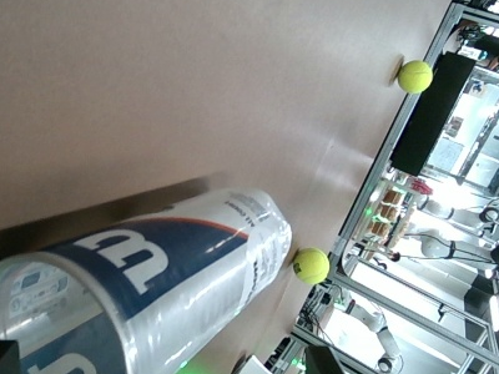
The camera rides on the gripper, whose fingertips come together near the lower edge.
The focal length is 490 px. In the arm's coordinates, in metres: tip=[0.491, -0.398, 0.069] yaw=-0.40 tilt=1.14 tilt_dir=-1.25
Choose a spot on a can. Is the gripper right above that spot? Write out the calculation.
Can: pixel (107, 308)
Going straight down, the gripper lands at: (137, 353)
Offset right in the picture ≈ 0.002 m
Offset up in the picture ≈ 0.015 m
Picture right, in the arm's axes = (cos(yaw), sin(yaw)) = (cos(-0.40), sin(-0.40)) = (0.921, -0.389)
Picture up, in the arm's axes = (-sin(yaw), cos(yaw)) = (0.389, 0.921)
Move = offset right · picture right + offset up · picture up = 0.002 · (0.921, -0.389) + 0.015 · (0.389, 0.921) = (0.008, 0.013) m
Target = tip + move = (0.491, -0.398) + (0.008, 0.013) = (0.499, -0.385) m
Distance to move = √(0.008² + 0.013²) = 0.015 m
Lined up (within 0.02 m)? 0.015 < 0.02, so yes
